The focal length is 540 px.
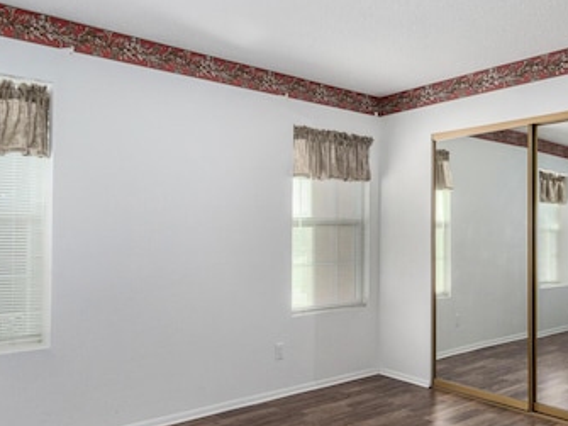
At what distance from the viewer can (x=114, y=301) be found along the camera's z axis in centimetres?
341

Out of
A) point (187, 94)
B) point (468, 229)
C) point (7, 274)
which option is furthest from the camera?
point (468, 229)

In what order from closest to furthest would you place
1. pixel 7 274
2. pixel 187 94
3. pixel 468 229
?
pixel 7 274, pixel 187 94, pixel 468 229

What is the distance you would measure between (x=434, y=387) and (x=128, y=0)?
382 centimetres

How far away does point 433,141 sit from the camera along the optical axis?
15.6 feet

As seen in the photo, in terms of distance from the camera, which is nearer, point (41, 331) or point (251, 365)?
point (41, 331)

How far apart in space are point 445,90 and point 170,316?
115 inches

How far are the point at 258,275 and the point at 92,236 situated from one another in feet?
4.52

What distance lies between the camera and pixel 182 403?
3728 mm

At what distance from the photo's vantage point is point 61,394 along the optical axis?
10.4 ft

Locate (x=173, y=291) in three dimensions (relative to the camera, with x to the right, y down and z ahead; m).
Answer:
(-0.77, 0.55, 3.70)

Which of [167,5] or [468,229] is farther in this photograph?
[468,229]

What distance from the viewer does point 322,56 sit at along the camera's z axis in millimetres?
4011

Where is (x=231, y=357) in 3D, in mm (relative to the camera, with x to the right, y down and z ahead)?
(-403, 1094, 4014)

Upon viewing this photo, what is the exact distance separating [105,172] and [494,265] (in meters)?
3.06

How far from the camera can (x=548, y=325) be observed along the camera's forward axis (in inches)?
162

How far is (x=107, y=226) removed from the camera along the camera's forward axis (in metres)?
3.39

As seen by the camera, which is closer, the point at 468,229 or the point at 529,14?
the point at 529,14

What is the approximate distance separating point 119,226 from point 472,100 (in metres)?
2.95

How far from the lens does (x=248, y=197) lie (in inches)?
164

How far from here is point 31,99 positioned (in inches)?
122

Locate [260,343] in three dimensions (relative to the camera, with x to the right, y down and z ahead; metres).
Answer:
(-0.19, 1.03, 4.20)

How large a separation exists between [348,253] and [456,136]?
136cm
